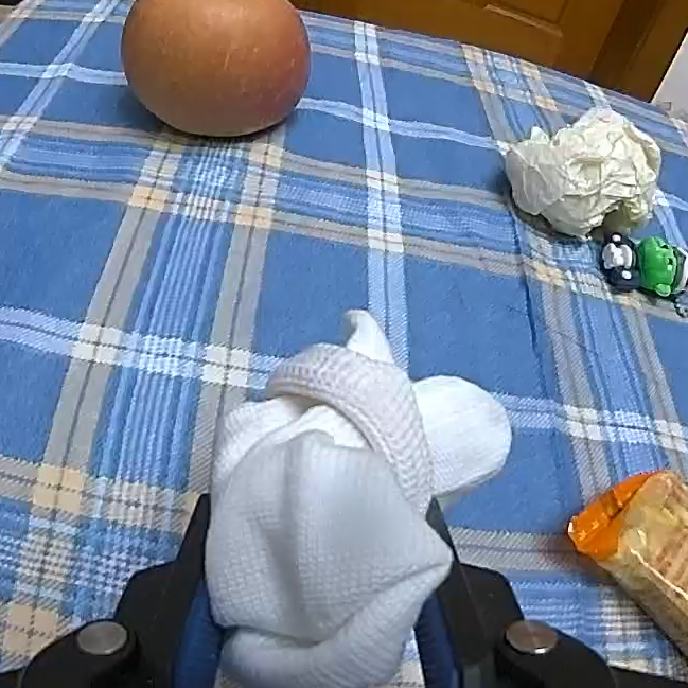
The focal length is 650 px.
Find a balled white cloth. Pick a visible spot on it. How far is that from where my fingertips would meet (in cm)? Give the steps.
Where the fingertips would meet: at (324, 518), depth ~ 13.1 cm
Balled white cloth: at (324, 558), depth ~ 8.8 cm
Ahead = object depth - fingertip depth = 8.8 - 13.1 = -4.3 cm
Right of the fingertips ~ 0.0 cm
Down from the fingertips ~ -0.5 cm
Total distance = sqrt(ahead**2 + right**2 + down**2) = sqrt((-4.3)**2 + 0.0**2 + (-0.5)**2) = 4.3 cm
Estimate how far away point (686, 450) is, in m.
0.201
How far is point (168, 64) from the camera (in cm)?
21.7
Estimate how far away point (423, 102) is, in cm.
30.8
